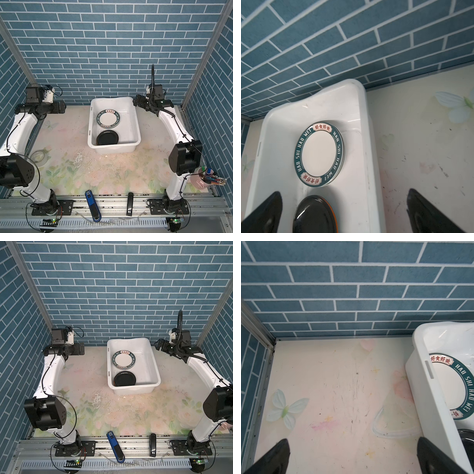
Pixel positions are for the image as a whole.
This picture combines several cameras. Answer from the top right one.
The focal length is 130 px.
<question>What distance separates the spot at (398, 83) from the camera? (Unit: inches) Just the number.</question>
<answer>15.9</answer>
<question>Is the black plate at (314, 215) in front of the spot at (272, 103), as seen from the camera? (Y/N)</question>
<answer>Y</answer>
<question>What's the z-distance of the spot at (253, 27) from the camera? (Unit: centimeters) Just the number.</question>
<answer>25.1</answer>
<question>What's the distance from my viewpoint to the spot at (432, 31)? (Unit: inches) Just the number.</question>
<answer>11.4</answer>
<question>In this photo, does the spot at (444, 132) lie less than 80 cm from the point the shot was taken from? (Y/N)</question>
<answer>Y</answer>
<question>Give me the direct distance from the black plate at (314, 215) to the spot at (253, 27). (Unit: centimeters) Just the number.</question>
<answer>44.0</answer>
